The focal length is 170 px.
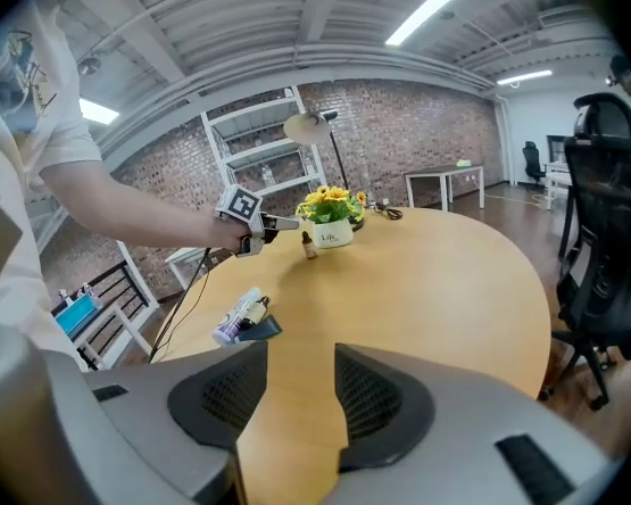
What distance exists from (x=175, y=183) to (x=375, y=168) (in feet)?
9.80

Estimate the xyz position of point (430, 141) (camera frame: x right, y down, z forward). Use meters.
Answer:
(2.094, -2.002, 2.497)

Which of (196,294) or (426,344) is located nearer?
(426,344)

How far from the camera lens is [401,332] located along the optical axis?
20.6 cm

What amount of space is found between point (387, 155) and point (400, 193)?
67.2 cm

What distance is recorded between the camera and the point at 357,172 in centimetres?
243.5

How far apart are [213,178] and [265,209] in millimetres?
866

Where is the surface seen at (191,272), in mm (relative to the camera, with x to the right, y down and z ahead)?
(-1999, 315, 2367)

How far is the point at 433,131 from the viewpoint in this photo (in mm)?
2445

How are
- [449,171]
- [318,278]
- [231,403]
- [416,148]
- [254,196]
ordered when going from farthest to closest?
1. [416,148]
2. [449,171]
3. [318,278]
4. [254,196]
5. [231,403]

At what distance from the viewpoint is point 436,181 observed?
275.8 centimetres

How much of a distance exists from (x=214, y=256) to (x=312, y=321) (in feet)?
8.47

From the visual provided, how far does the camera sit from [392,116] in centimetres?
225.1

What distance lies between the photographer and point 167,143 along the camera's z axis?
1697 mm

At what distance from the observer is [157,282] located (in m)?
2.24

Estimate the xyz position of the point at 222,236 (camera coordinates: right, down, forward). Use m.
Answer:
(-0.204, -0.037, 0.344)

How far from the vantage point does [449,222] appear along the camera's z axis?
46.3cm

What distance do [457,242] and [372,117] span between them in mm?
2819

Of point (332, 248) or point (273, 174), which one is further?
point (273, 174)

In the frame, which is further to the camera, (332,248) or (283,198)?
(283,198)

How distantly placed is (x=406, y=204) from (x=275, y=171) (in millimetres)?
2209

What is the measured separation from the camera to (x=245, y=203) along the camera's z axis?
33.3 cm

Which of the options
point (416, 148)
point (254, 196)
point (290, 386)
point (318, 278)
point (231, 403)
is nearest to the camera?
point (231, 403)
